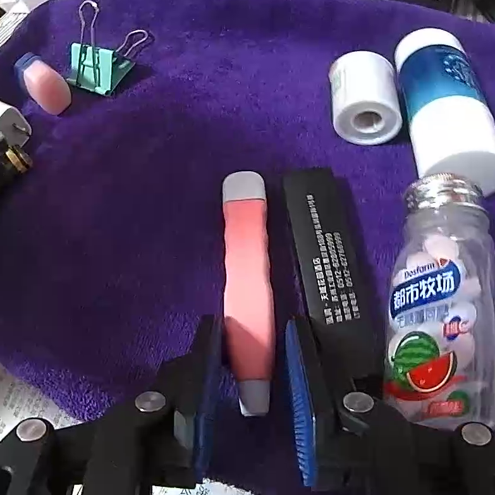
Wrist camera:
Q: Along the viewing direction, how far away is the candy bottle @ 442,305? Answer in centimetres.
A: 9.3 centimetres.
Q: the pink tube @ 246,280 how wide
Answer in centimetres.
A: 1.6 centimetres.
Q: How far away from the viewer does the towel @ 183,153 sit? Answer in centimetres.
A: 17.2 centimetres.
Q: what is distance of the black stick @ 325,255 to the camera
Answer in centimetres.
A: 12.9 centimetres.
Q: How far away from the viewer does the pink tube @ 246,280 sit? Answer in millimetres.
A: 127 millimetres.
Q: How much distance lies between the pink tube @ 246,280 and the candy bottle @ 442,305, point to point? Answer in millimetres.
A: 63 millimetres.
